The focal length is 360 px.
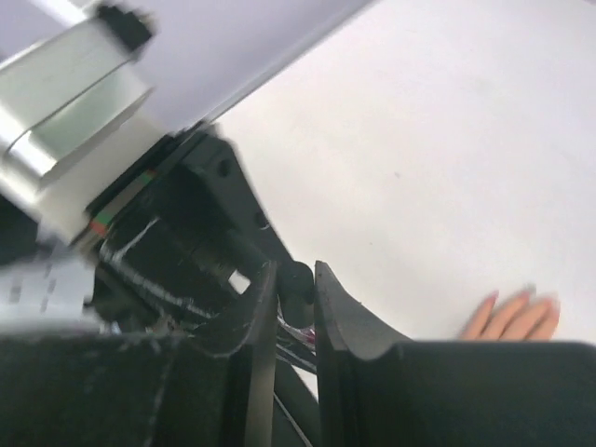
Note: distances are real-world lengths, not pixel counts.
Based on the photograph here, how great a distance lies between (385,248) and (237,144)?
11.40 inches

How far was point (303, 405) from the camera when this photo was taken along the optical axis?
41.0 centimetres

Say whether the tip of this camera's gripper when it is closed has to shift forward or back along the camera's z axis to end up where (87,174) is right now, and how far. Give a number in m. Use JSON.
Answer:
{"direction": "back", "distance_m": 0.018}

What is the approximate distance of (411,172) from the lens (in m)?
0.503

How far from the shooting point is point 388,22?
0.633 m

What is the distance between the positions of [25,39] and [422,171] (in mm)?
545

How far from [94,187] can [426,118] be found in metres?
0.501

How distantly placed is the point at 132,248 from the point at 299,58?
1.977 ft

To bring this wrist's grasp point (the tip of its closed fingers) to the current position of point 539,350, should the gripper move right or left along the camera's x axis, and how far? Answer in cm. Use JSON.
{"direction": "right", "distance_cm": 2.3}

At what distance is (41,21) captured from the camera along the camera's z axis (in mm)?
458

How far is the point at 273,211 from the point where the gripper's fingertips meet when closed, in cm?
37.6

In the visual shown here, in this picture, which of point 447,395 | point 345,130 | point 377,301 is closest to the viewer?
point 447,395

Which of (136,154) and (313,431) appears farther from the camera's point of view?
(313,431)

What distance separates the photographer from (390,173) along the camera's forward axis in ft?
1.668

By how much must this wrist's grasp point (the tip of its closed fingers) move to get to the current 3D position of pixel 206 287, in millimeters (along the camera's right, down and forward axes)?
(-38, 8, 6)

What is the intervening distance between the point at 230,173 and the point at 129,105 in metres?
0.058

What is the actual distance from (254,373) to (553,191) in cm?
51.3

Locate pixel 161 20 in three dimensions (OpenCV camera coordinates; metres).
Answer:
(-0.201, -0.302, 0.525)

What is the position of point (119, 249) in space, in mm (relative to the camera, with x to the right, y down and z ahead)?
(-64, 7, 129)

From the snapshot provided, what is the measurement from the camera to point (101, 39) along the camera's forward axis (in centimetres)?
9.8

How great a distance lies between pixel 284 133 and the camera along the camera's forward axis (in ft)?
1.891

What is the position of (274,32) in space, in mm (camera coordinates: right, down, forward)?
(-44, -351, 646)

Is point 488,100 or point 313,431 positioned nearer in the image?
point 313,431

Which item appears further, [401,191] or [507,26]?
[507,26]

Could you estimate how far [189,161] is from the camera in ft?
0.491

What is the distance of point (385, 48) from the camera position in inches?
23.95

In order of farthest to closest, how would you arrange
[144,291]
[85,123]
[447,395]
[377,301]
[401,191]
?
[401,191], [377,301], [144,291], [85,123], [447,395]
